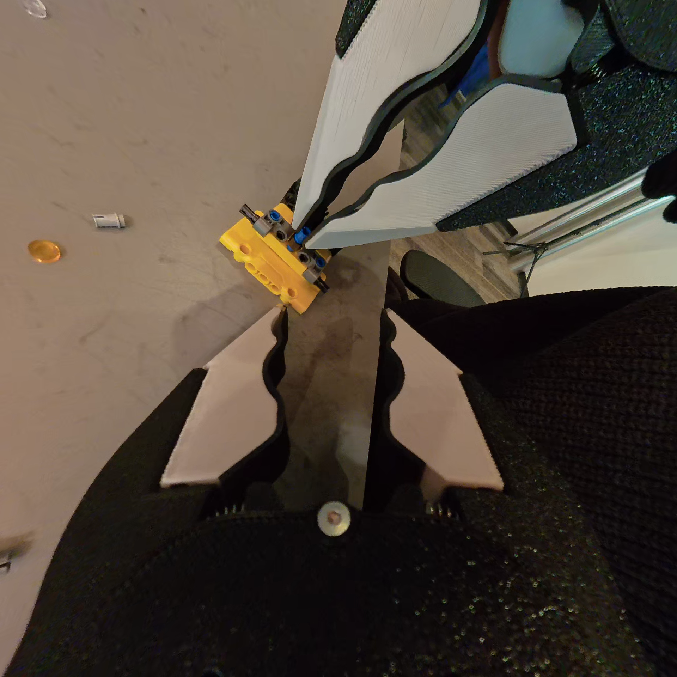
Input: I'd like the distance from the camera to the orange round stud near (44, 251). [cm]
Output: Approx. 10.3 cm
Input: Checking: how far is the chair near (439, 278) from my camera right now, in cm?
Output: Approx. 45.2 cm
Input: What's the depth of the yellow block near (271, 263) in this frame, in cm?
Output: Approx. 15.2 cm
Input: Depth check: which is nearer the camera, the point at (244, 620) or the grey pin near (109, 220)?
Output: The point at (244, 620)
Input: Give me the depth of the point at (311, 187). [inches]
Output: Approx. 4.5 in
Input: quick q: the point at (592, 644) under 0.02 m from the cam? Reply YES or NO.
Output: NO
